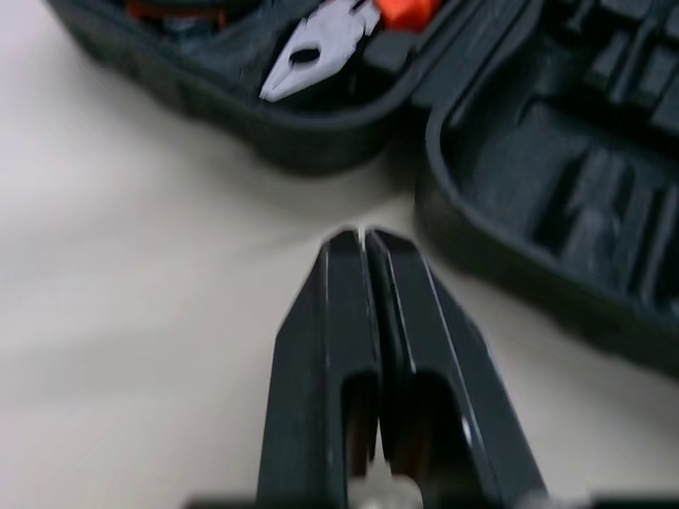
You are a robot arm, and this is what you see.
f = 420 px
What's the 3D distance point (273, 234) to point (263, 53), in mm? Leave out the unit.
64
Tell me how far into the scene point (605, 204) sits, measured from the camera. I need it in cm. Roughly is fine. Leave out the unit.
12
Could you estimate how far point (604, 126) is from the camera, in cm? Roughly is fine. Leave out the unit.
14
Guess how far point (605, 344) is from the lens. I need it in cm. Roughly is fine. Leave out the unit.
11
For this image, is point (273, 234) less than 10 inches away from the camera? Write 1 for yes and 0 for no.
1
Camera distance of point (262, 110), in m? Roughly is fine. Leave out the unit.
0.13
